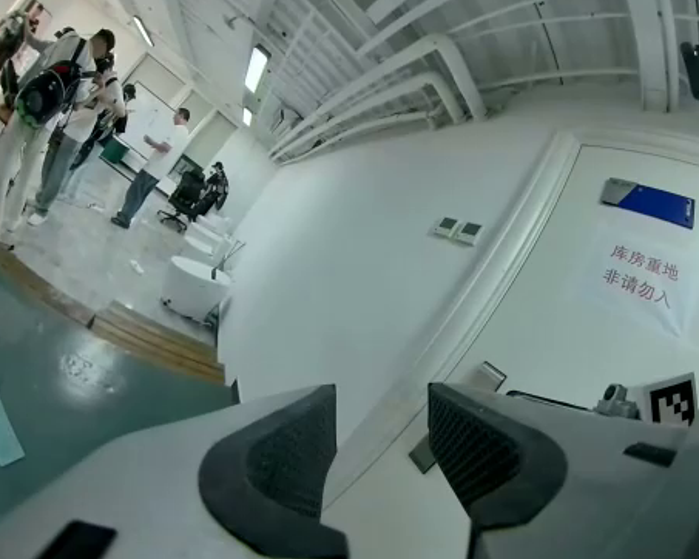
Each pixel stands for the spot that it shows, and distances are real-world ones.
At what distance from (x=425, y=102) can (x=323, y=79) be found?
1.449 metres

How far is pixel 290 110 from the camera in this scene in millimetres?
3164

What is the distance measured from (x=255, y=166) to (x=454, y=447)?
6.276m

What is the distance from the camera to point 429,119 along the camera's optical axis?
49.23 inches

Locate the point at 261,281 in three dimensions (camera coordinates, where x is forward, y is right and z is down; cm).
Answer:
(209.0, -79.9, 2.3)

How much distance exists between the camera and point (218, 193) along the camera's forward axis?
15.345 feet

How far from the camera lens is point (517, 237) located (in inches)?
23.33

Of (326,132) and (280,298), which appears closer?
(280,298)

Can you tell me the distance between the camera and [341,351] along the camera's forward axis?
36.64 inches

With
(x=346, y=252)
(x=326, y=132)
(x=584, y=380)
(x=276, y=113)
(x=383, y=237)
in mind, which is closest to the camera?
(x=584, y=380)

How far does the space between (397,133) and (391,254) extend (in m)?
1.304

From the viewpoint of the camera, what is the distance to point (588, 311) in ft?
1.258

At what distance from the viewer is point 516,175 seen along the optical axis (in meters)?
0.699

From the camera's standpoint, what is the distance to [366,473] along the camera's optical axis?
1.954 feet

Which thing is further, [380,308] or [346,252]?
[346,252]

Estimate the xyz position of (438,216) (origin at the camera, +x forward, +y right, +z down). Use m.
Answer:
(0.901, 0.369, -0.262)

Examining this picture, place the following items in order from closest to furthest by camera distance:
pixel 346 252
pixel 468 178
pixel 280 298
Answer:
1. pixel 468 178
2. pixel 346 252
3. pixel 280 298

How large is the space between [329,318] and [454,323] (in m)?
0.618

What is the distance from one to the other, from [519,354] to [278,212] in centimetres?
311.5

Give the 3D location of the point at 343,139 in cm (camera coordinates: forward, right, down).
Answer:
(267.2, -11.4, -175.5)

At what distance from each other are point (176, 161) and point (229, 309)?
4100 mm

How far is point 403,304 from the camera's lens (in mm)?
820
